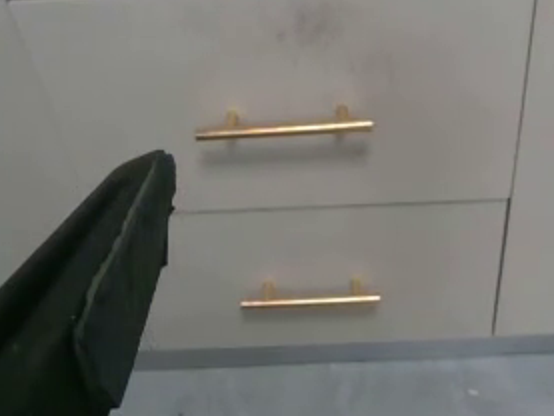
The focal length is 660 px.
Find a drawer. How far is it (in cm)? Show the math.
Pixel: (405, 51)
Edge pixels: (54, 106), (520, 88)
Size in the image = sqrt((520 - 54)^2 + (106 - 88)^2) = 466 px
Physical size ≈ 39.8 cm
Distance = focal length * physical size / size in the image = 660 * 39.8 / 466 = 56.4 cm
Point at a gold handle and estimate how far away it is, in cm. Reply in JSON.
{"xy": [343, 127], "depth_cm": 55.9}
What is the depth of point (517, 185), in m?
0.63
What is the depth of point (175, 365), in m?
0.85
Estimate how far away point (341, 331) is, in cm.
78.5
